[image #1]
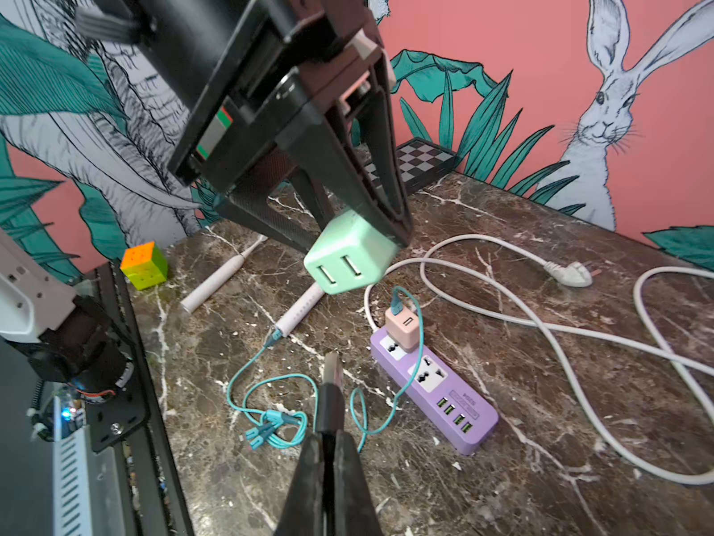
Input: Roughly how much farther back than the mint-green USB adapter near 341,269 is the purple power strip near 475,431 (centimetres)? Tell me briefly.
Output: Looks like 17.5 cm.
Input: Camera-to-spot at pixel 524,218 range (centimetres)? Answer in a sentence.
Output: That's 57.6 cm.
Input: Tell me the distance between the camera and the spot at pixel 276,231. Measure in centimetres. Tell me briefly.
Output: Close to 14.4 cm.
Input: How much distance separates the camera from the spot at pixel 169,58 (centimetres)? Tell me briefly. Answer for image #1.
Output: 9.1 cm or so.
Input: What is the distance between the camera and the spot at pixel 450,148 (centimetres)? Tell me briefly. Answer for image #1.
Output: Somewhere near 70.6 cm.
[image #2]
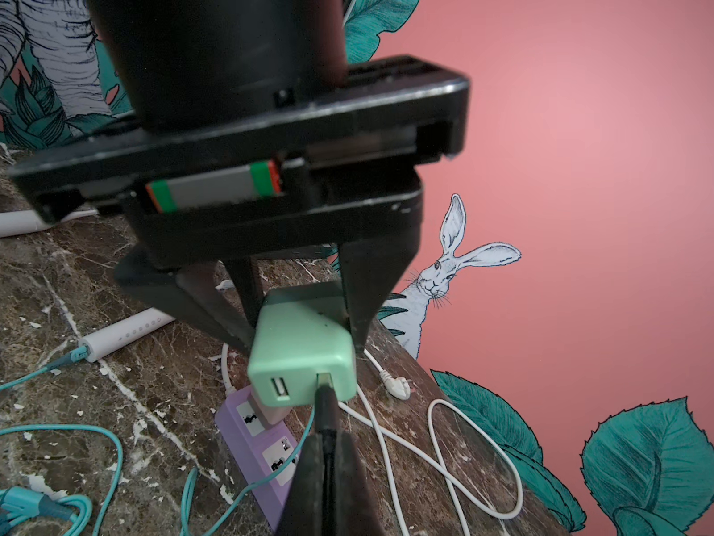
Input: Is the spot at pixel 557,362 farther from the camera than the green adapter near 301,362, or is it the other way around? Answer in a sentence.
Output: The more distant is the spot at pixel 557,362.
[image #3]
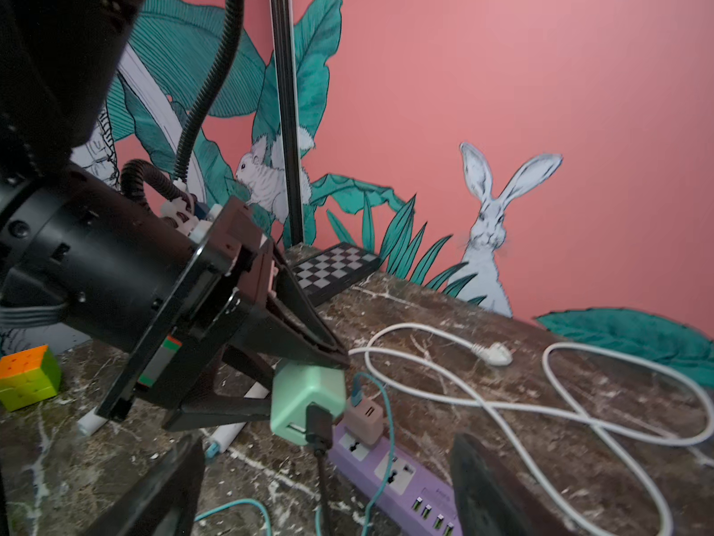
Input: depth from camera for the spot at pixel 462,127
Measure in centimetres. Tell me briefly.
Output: Around 57.8 cm.
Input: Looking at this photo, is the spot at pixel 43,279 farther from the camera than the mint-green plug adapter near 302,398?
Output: nope
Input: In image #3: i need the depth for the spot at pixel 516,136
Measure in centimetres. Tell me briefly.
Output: Maybe 53.8 cm.
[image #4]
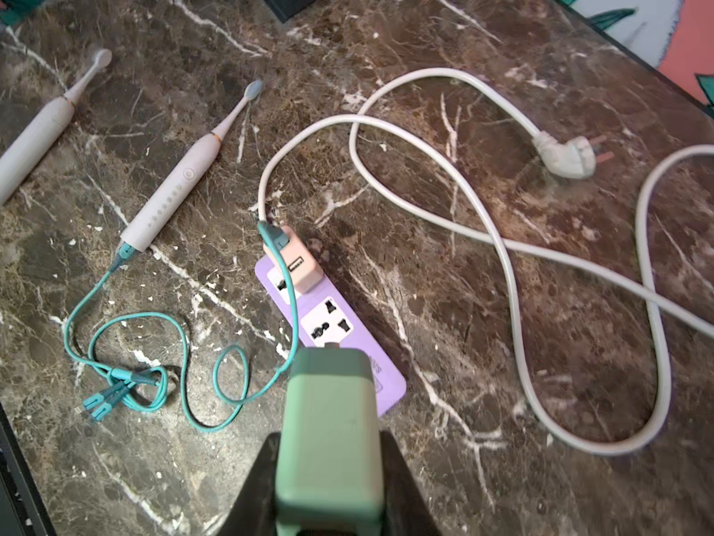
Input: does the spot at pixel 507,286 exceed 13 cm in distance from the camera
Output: yep
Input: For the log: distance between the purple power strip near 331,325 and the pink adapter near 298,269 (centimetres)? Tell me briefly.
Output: Best guess: 6.0 cm.
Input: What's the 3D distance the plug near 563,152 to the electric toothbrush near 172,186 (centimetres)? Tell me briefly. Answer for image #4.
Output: Just about 37.1 cm.
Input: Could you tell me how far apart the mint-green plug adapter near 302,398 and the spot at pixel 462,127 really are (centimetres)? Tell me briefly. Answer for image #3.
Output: Roughly 56.9 cm in a straight line.
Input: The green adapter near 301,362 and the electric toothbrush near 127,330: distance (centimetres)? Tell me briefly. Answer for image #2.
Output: Approximately 28.7 cm.
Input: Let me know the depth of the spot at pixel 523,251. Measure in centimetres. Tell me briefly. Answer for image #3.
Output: Estimated at 58.6 cm.
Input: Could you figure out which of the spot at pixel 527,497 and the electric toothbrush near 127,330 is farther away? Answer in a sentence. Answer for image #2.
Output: The spot at pixel 527,497 is the farther one.
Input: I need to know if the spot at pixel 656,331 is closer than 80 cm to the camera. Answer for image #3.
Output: yep
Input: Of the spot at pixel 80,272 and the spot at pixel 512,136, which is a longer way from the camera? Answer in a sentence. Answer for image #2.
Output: The spot at pixel 512,136 is farther.
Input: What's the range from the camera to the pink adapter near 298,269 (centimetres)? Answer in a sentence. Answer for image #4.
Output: The pink adapter near 298,269 sits about 21.0 cm away.
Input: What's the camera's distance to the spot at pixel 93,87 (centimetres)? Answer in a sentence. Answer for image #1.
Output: That's 46.8 cm.
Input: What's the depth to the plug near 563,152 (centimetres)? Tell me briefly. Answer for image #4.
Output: Looks like 29.8 cm.
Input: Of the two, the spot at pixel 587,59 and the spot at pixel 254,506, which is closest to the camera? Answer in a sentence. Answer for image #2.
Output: The spot at pixel 254,506 is closer.
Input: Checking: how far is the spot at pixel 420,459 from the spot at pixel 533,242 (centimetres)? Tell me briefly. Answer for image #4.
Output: Close to 20.9 cm.
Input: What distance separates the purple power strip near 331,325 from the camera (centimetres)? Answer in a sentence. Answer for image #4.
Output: I'd say 24.6 cm.
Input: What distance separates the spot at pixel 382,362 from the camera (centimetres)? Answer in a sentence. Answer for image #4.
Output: I'd say 24.1 cm.
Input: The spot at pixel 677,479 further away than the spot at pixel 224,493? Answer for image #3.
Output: yep
